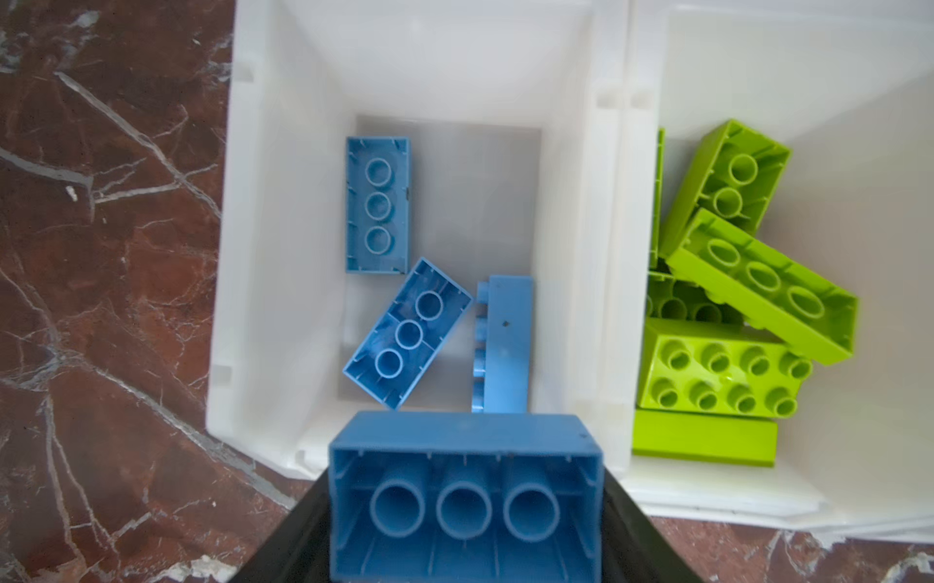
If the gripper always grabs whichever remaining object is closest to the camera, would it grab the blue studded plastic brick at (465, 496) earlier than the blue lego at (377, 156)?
yes
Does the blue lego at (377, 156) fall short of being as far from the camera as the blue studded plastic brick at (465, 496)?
no
